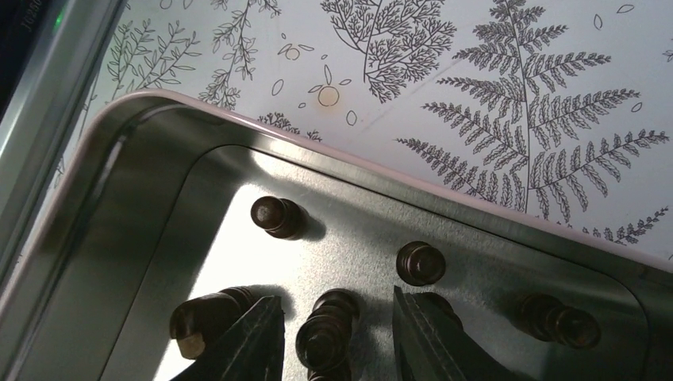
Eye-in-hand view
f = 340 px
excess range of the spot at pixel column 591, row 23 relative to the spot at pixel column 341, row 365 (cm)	2.9
